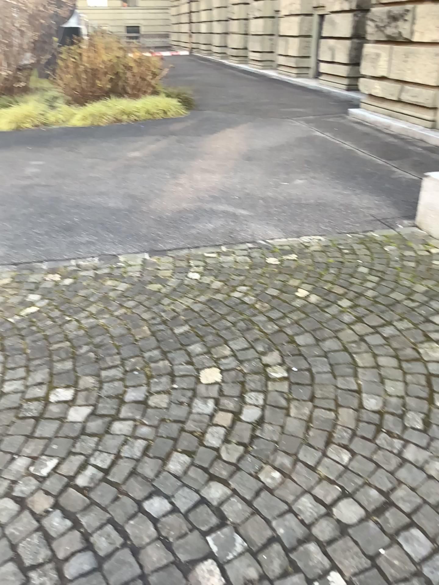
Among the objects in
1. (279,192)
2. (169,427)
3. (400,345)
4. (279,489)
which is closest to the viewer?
(279,489)

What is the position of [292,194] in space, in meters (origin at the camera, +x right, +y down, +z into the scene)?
(0.71, -0.88, 4.65)

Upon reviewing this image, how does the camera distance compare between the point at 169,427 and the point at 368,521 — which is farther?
the point at 169,427

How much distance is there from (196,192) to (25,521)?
363 cm

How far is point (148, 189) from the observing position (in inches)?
189

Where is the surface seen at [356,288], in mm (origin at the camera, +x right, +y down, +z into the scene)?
(846, 11, 2977)

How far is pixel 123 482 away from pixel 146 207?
2825 millimetres

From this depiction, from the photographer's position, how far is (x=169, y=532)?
155 cm

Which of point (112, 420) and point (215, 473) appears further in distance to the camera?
point (112, 420)

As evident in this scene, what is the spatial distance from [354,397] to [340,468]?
406 millimetres

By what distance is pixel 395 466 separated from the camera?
69.6 inches

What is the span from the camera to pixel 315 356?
2.37 meters

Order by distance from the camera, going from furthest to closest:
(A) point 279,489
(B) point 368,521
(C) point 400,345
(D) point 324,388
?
(C) point 400,345
(D) point 324,388
(A) point 279,489
(B) point 368,521

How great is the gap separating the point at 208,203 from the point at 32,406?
276 centimetres

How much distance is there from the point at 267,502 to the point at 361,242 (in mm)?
2404

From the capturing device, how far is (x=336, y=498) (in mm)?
1650

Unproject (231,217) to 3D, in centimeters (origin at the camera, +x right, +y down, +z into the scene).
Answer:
(10, -58, 410)

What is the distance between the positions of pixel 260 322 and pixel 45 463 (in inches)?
51.1

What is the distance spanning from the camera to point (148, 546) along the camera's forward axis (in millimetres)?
1515

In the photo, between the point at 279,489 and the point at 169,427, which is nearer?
the point at 279,489

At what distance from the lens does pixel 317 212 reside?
4180 mm

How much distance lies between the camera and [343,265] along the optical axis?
10.7 ft

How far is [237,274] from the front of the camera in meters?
3.15
